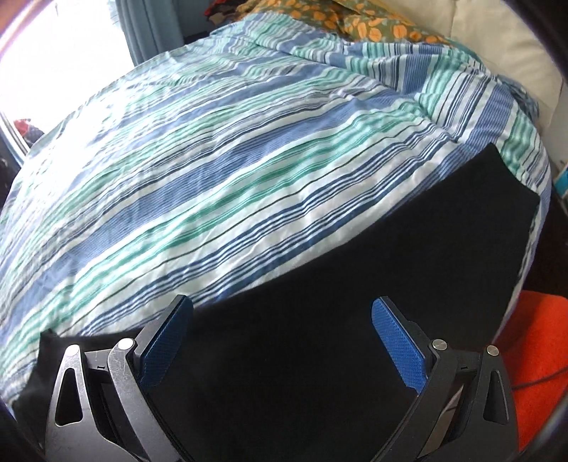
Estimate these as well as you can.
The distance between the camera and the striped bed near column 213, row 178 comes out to 0.266 m.
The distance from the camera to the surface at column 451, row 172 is 0.213 m.
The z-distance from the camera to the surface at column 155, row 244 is 0.216 m.
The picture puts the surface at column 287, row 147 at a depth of 0.270 m.
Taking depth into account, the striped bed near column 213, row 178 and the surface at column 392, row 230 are 0.219 m apart.
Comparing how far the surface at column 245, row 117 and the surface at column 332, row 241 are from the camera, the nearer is the surface at column 332, row 241.
